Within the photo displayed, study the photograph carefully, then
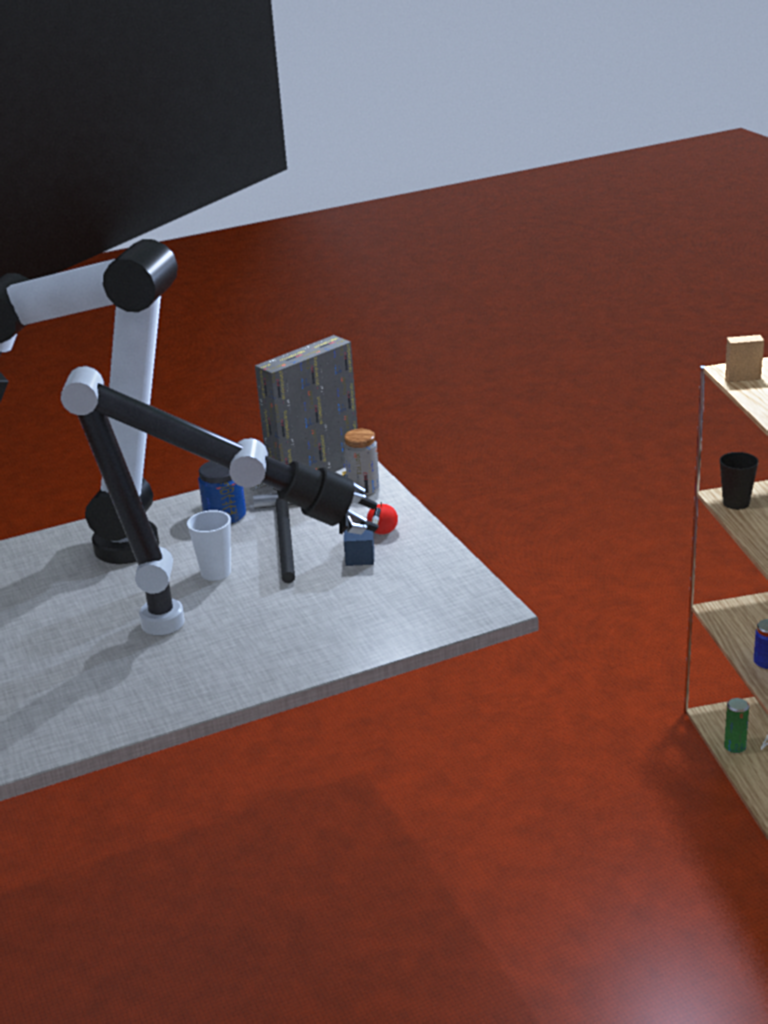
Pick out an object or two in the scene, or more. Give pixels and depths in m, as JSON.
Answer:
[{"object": "box", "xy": [308, 403], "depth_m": 2.860}, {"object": "jar", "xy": [221, 491], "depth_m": 2.765}]

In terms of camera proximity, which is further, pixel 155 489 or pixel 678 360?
pixel 678 360

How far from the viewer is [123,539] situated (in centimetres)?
270.3

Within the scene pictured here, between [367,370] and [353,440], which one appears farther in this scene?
[367,370]

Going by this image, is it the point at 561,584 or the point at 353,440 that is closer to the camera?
the point at 353,440

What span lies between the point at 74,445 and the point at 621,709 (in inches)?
96.66

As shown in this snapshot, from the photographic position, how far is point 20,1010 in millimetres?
2958

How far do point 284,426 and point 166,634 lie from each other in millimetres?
550

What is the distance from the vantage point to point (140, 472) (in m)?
2.65

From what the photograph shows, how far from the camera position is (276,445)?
285.3cm

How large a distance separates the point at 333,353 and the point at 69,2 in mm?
4473

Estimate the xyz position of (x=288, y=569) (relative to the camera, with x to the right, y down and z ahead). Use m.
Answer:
(-0.173, 0.104, 2.601)

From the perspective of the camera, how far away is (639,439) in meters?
5.02

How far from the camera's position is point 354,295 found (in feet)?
21.07

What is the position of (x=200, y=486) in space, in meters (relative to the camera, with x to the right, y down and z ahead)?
(-0.355, -0.049, 2.783)

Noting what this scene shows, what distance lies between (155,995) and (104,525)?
1.02 metres

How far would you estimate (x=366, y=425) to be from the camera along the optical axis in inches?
206.93

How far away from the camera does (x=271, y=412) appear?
111.10 inches
